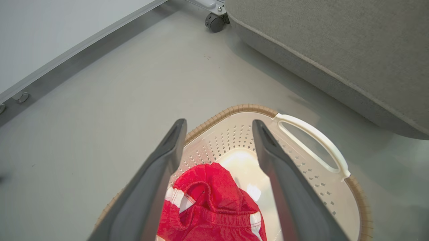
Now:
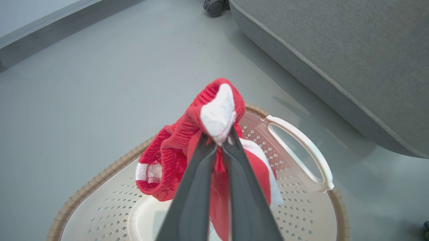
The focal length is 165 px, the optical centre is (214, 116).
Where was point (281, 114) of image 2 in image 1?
[291, 114]
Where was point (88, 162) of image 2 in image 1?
[115, 177]
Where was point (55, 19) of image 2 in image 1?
[75, 52]
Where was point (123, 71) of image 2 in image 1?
[139, 91]
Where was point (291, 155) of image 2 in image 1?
[304, 149]
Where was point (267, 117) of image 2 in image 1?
[277, 115]
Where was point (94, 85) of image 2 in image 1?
[114, 107]
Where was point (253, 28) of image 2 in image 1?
[253, 37]
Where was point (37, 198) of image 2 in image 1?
[70, 215]
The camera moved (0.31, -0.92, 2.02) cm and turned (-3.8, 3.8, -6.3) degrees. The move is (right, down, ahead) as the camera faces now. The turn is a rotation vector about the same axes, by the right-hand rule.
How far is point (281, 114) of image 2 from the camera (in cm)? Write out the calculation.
In image 1: (291, 114)
Lens distortion: small
With the camera's turn undone = (291, 114) rotated by (3.8, -3.8, 6.3) degrees = (279, 111)
Shift in y = 111 - 114 = -3 px, too small to triangulate
Depth ≈ 40.4 cm
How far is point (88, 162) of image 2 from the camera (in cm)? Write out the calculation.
In image 1: (115, 177)
Lens distortion: small
With the camera's turn undone = (115, 177) rotated by (3.8, -3.8, 6.3) degrees = (96, 155)
Shift in x = 96 - 88 = 8 px, too small to triangulate
Depth ≈ 32.5 cm
